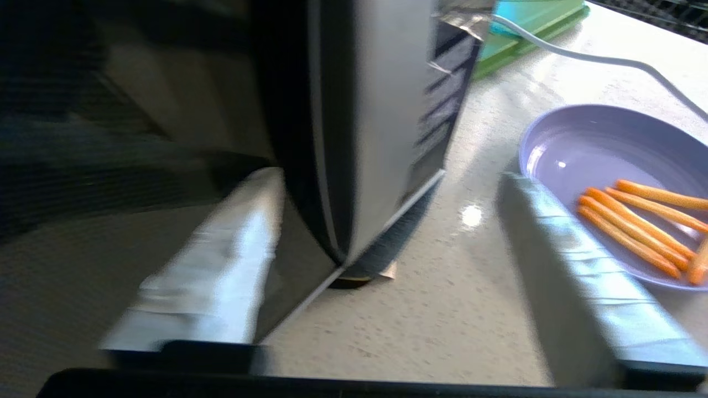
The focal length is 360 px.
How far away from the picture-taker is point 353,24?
9.0 centimetres

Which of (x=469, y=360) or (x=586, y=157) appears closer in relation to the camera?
(x=469, y=360)

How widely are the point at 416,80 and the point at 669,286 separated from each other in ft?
0.88

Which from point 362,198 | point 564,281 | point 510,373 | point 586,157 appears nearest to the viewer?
point 564,281

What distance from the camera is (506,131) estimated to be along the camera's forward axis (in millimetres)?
372

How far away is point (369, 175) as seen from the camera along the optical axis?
0.441 ft

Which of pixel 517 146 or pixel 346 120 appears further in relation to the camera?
pixel 517 146

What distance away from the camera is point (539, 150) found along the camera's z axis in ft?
1.14

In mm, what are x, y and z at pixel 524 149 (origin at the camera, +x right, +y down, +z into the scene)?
(156, -47, 327)

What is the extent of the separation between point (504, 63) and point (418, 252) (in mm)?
287

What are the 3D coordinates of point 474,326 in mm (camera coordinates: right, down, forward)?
(83, 88, 248)

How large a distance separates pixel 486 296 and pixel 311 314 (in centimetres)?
12.9

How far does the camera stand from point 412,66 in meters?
0.12

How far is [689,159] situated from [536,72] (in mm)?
180

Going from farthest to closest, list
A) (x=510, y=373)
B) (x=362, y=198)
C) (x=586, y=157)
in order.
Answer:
(x=586, y=157) > (x=510, y=373) > (x=362, y=198)

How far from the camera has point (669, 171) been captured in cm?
34.7

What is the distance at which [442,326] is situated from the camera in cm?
24.6

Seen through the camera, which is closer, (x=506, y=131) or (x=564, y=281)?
(x=564, y=281)

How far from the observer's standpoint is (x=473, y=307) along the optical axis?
25.7 centimetres

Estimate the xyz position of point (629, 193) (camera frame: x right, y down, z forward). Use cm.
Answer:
(25.4, -0.6, 32.7)

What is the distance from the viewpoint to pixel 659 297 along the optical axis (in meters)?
0.27

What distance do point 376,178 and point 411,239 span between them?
0.517 feet

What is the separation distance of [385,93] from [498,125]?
302 millimetres
